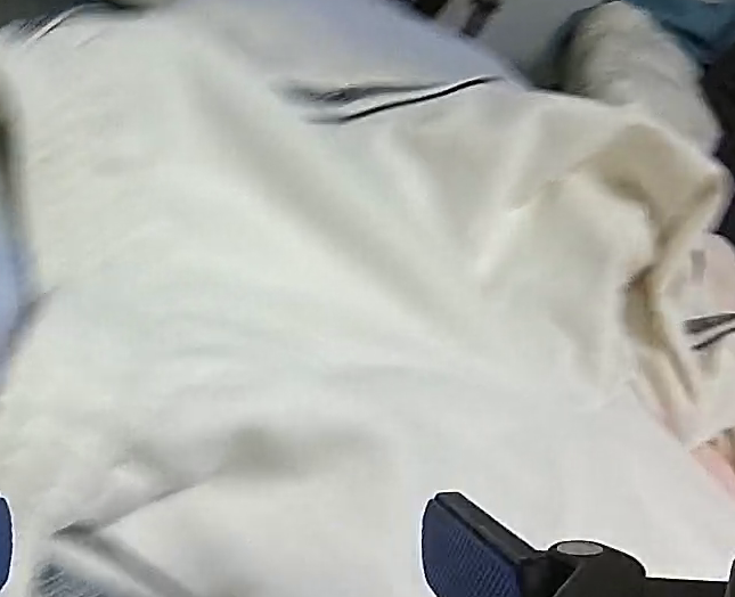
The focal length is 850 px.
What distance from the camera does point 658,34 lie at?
1490 millimetres

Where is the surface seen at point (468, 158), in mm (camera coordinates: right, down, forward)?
(66, -88, 542)

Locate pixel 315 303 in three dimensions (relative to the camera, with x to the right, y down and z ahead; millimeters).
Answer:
(-25, 2, 414)

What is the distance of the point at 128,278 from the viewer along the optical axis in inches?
14.00

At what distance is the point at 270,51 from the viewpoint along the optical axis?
0.623 meters

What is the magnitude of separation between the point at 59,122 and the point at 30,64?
0.098 ft

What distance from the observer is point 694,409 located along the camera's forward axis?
584 mm

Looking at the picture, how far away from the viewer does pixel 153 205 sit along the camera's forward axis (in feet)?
1.252

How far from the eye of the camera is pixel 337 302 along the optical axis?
42.3 cm

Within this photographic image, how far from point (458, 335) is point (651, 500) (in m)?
0.159

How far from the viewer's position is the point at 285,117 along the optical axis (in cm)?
42.2

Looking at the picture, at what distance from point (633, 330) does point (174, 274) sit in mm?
354

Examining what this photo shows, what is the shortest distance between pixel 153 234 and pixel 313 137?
0.101 meters

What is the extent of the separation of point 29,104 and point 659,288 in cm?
42.8

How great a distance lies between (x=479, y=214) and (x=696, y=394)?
0.206 m

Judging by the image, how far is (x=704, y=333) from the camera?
0.636 metres

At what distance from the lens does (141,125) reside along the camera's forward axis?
38.7 centimetres

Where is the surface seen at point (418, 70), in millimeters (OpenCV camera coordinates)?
(47, -195, 725)
